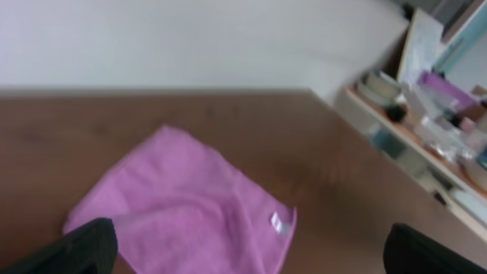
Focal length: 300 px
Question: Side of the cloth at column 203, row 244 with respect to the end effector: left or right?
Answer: left

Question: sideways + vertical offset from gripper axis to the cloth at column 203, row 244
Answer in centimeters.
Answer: 6.0 to the left, 23.4 down

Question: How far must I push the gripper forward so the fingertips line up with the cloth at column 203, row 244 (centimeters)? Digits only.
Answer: 21.3

